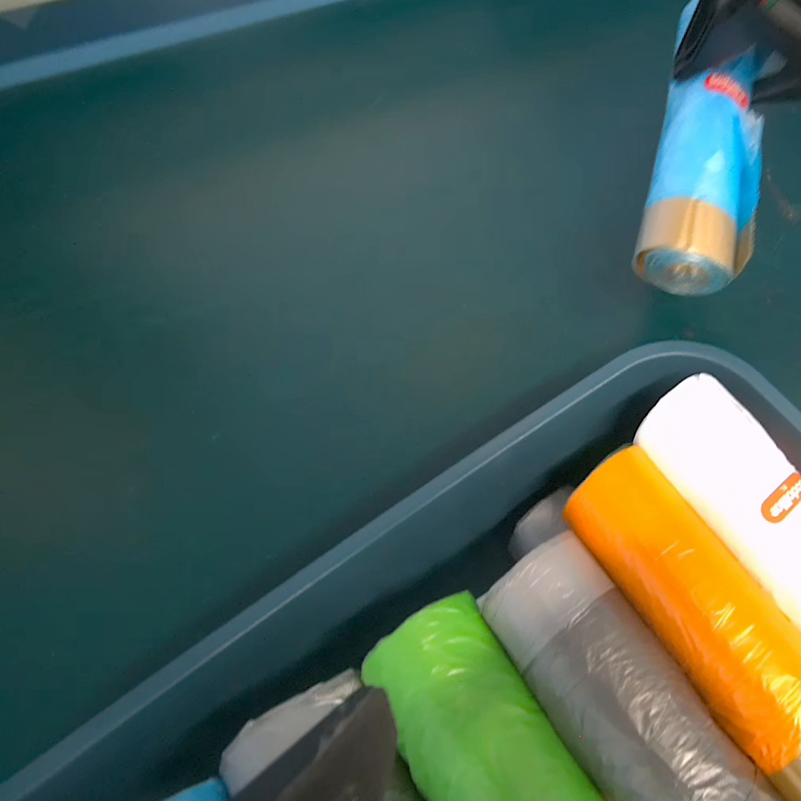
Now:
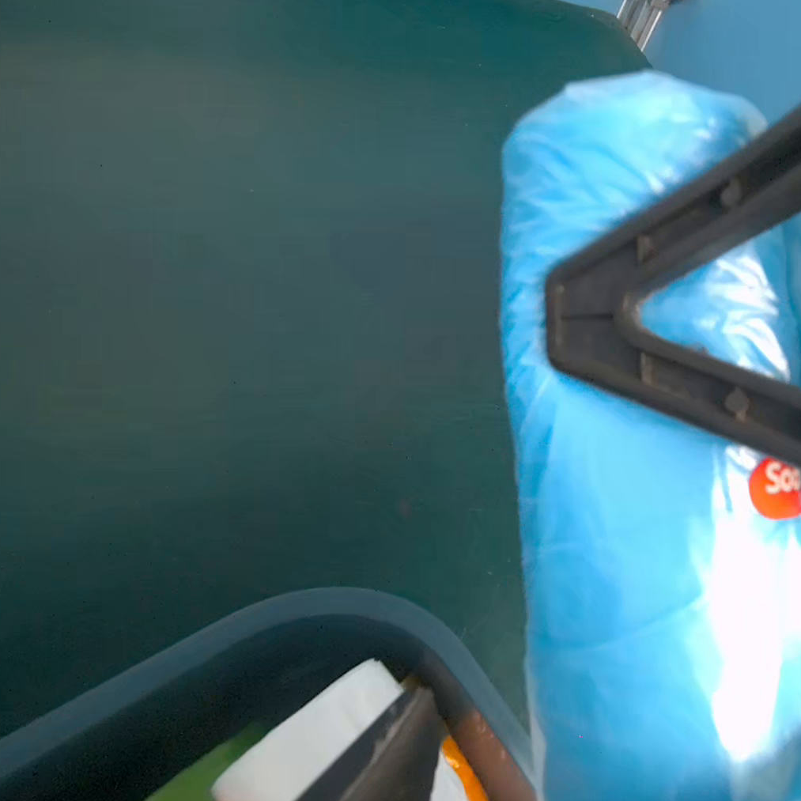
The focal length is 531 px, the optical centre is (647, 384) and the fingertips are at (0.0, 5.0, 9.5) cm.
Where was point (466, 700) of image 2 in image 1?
[770, 409]
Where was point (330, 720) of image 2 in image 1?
[692, 406]
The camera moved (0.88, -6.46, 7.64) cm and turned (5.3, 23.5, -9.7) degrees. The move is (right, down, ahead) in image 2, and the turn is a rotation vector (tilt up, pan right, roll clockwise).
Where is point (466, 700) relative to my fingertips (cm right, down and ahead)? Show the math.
In image 1: (770, 409)
Lens distortion: small
With the camera's turn undone = (770, 409) rotated by (-5.3, -23.5, 9.7) degrees = (540, 460)
Parallax in y = 460 − 700 = -240 px
Pixels from centre = 460 − 384 = 76 px
Depth = (focal length × move down − pixels from centre × move ahead) ÷ parallax = (531 × (-6.46) − 76 × 7.64) ÷ (-240) = (-3430.26 − 580.64) ÷ (-240) = -4010.9 ÷ (-240) = 16.7 cm
Right of the camera ≈ -5.7 cm
Down from the camera ≈ 9.2 cm
From the fingertips = (right, down, depth) − fingertips = (-5.7, 9.2, 16.7) − (0.0, 5.0, 9.5) = (-5.7, 4.2, 7.2) cm
Between the fingers? no
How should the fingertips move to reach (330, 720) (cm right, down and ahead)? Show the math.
In image 1: (692, 406)
Lens distortion: small
With the camera's turn undone = (692, 406) rotated by (-5.3, -23.5, 9.7) degrees = (459, 447)
Parallax in y = 447 − 720 = -273 px
Pixels from centre = 447 − 384 = 63 px
Depth = (focal length × move down − pixels from centre × move ahead) ÷ parallax = (531 × (-6.46) − 63 × 7.64) ÷ (-273) = (-3430.26 − 481.32) ÷ (-273) = -3911.58 ÷ (-273) = 14.3 cm
Right of the camera ≈ -8.6 cm
Down from the camera ≈ 8.4 cm
From the fingertips = (right, down, depth) − fingertips = (-8.6, 8.4, 14.3) − (0.0, 5.0, 9.5) = (-8.6, 3.4, 4.8) cm
Between the fingers? no
